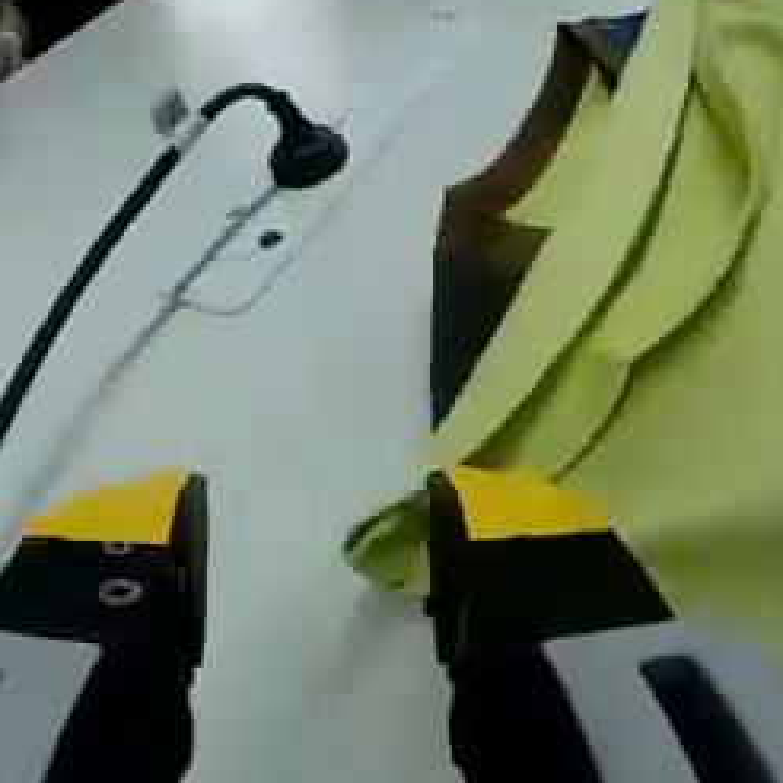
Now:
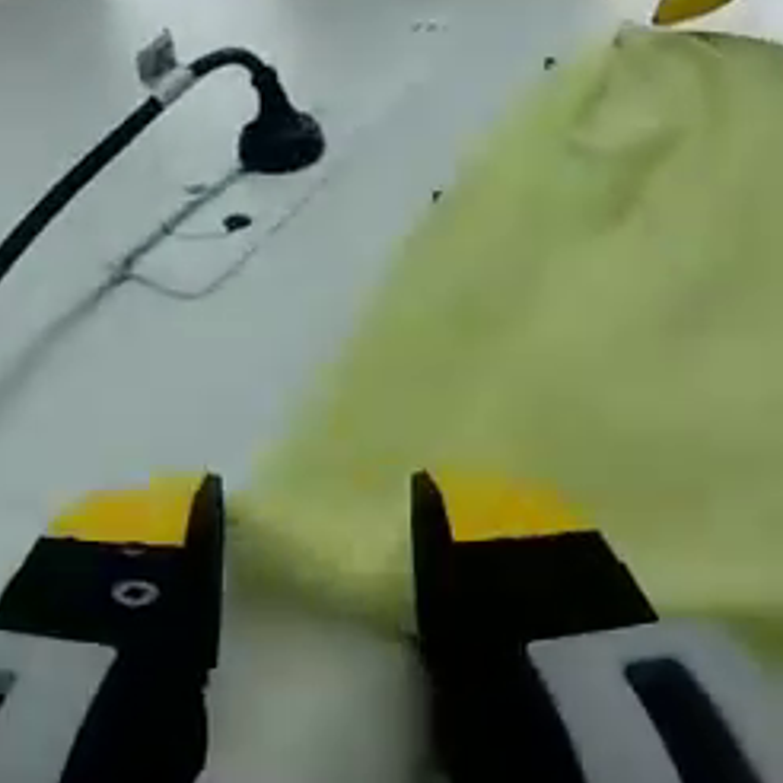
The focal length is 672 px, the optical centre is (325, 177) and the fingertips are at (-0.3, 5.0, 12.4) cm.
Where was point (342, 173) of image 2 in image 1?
[368, 174]
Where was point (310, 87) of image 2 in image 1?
[342, 91]
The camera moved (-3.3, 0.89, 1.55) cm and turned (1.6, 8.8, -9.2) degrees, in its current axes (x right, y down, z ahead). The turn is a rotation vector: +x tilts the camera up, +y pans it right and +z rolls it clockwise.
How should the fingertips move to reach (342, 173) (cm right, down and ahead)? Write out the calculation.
Same point in image 1: (368, 174)
Lens distortion: small
With the camera's turn undone = (368, 174) rotated by (-1.6, -8.8, 9.2) degrees = (263, 191)
Shift in x = 263 - 342 = -79 px
Pixels from centre = 263 - 325 = -62 px
Depth = (focal length * move right - pixels from centre * move ahead) / shift = (672 * (-3.3) - (-62) * 1.55) / (-79) = (-2217.6 - (-96.1)) / (-79) = -2121.5 / (-79) = 26.9 cm
Right of the camera = (x - centre x) * depth / focal length = (342 - 325) * 26.9 / 672 = 0.7 cm
Down from the camera = (y - centre y) * depth / focal length = (173 - 177) * 26.9 / 672 = -0.2 cm
Offset = (right, down, depth) - fingertips = (0.7, -0.2, 26.9) - (-0.3, 5.0, 12.4) = (1.0, -5.2, 14.5) cm
If I closed now, would that point be between the fingertips? no
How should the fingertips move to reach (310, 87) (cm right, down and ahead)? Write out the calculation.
Same point in image 1: (342, 91)
Lens distortion: small
With the camera's turn undone = (342, 91) rotated by (-1.6, -8.8, 9.2) degrees = (251, 105)
Shift in x = 251 - 310 = -59 px
Pixels from centre = 251 - 325 = -74 px
Depth = (focal length * move right - pixels from centre * move ahead) / shift = (672 * (-3.3) - (-74) * 1.55) / (-59) = (-2217.6 - (-114.7)) / (-59) = -2102.9 / (-59) = 35.6 cm
Right of the camera = (x - centre x) * depth / focal length = (310 - 325) * 35.6 / 672 = -0.8 cm
Down from the camera = (y - centre y) * depth / focal length = (87 - 177) * 35.6 / 672 = -4.8 cm
Offset = (right, down, depth) - fingertips = (-0.8, -4.8, 35.6) - (-0.3, 5.0, 12.4) = (-0.5, -9.8, 23.2) cm
If I closed now, would that point be between the fingertips? no
